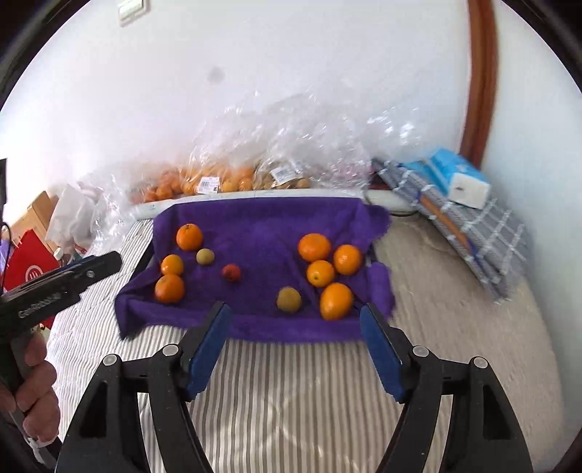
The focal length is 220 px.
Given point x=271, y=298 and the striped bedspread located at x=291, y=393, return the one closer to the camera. Looking at point x=271, y=298 and the striped bedspread located at x=291, y=393, what sits nearer the lens is the striped bedspread located at x=291, y=393.
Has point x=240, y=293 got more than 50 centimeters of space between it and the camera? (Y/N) N
